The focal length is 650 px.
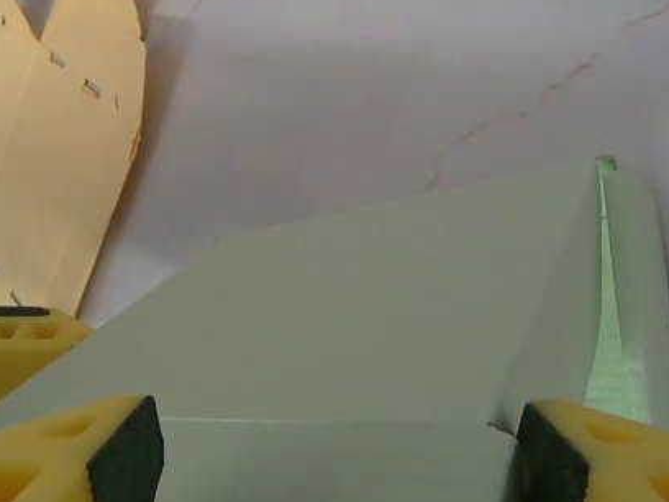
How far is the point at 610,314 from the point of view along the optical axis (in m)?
0.174

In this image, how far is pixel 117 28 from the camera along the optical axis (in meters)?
0.345

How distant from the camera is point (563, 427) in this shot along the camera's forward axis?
82 millimetres

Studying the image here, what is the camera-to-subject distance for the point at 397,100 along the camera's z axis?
0.797ft

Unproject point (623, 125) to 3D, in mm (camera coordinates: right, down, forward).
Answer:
(89, -39, 195)

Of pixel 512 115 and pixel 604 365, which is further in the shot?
pixel 512 115

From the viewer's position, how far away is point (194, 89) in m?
0.311

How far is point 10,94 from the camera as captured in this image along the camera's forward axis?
0.412 meters

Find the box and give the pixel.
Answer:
[366, 312]

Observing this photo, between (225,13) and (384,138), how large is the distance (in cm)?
11.2

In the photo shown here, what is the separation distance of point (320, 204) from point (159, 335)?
0.357ft

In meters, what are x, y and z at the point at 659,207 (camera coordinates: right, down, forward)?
(0.096, -0.013, 0.190)

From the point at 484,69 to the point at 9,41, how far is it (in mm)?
338

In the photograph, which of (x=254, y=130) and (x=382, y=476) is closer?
(x=382, y=476)

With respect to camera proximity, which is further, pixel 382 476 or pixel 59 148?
pixel 59 148

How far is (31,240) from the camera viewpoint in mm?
393

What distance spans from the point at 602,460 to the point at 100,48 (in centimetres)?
35.1

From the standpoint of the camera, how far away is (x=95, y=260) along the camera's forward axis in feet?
1.142
